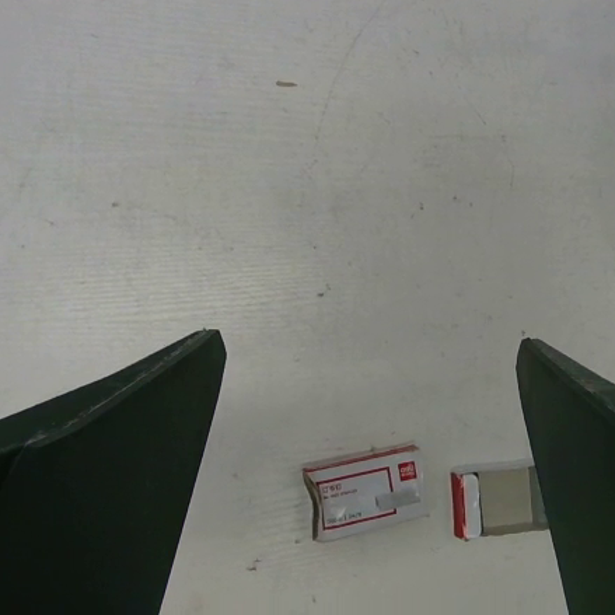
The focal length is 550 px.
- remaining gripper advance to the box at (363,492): 0.9 in
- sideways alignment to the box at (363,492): 0.3 in left
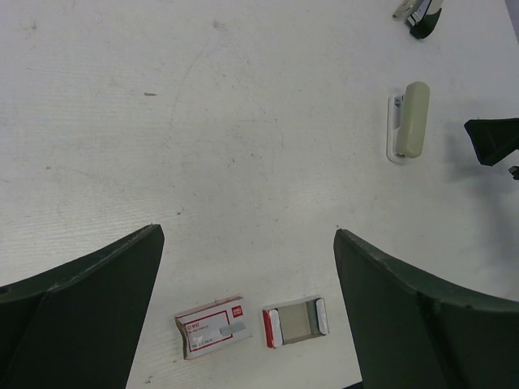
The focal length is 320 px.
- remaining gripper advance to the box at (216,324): 0.7 in
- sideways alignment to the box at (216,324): 1.4 in left
